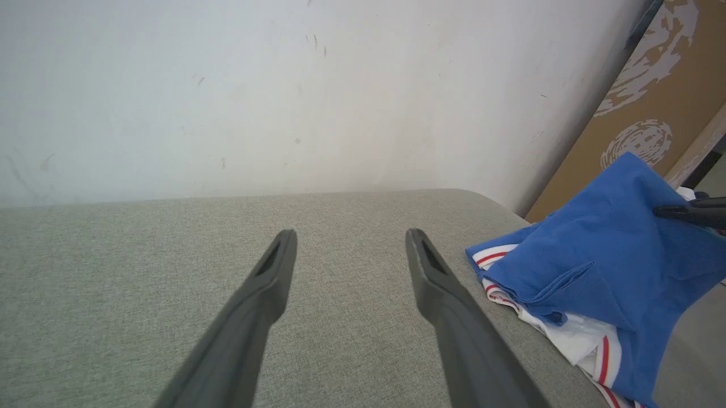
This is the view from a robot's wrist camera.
(1) The spot at (62, 302) — depth? Measure in centimetres. Roughly is fine.
Solution: about 19 centimeters
(2) Next, the distance between the spot at (305, 170) and the spot at (455, 214). Measure in centimetres. Roughly is fine.
Solution: about 29 centimeters
(3) Compute the depth of the spot at (96, 56) in camera coordinates. Measure in centimetres. Roughly is fine.
Solution: about 32 centimeters
(4) What is the distance between the camera and the spot at (430, 181)? Measure in centimetres. Roughly is fine.
Solution: about 72 centimeters
(5) From the camera's viewpoint, is the spot at (455, 214) closer in than the spot at (480, 254)?
Solution: nope
(6) Could you tell me how far apart the spot at (480, 254) and the spot at (62, 302) really are? Measure in centimetres. Roughly is fine.
Solution: about 39 centimeters
